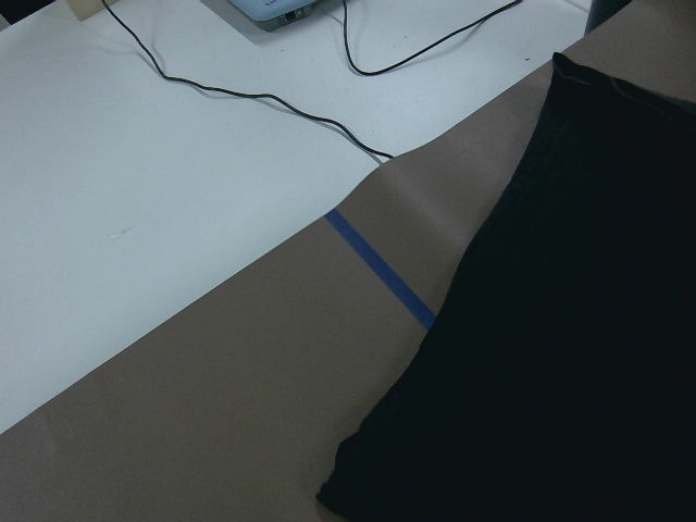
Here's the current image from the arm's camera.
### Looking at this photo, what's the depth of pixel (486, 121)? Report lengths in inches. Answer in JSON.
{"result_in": 15.1}

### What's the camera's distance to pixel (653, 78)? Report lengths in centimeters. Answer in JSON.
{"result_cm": 38.1}

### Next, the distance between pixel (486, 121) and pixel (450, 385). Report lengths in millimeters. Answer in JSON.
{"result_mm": 207}

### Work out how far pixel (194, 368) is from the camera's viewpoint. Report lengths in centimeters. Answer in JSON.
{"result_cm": 32.5}

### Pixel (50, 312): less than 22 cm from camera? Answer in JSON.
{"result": false}

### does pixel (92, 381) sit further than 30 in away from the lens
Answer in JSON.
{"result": false}

